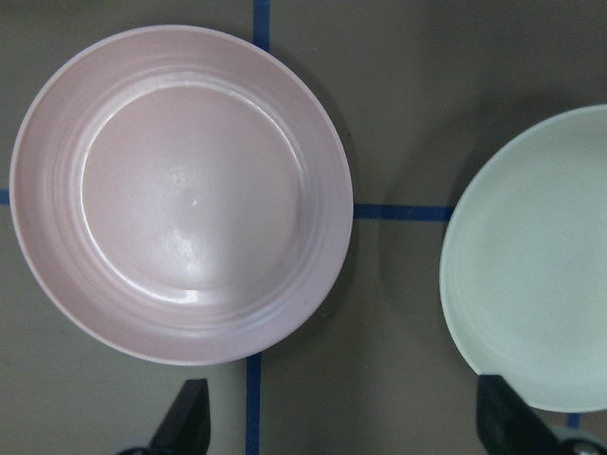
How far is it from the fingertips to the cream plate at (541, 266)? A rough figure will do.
~202mm

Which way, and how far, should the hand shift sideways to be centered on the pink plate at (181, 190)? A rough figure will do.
Left by 92mm

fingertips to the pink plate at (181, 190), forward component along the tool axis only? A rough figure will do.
~127mm

